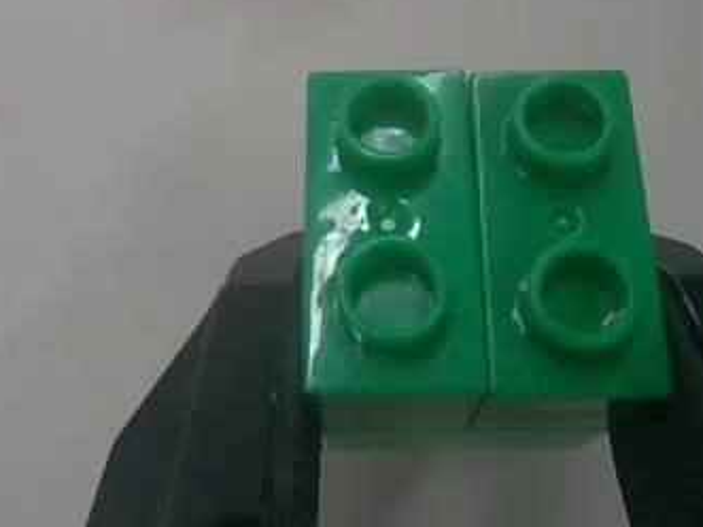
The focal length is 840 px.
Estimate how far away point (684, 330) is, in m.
0.074
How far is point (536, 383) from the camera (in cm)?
7.3
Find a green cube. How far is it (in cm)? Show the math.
Location: (396, 332)
Opposite edges: (304, 258), (478, 248)
Span in the image = √((478 - 304)² + (258 - 248)²) = 174 px
Physical span ≈ 1.6 cm
Depth = focal length · physical span / span in the image = 840 · 1.6 / 174 = 7.7 cm
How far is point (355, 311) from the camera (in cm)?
7.2
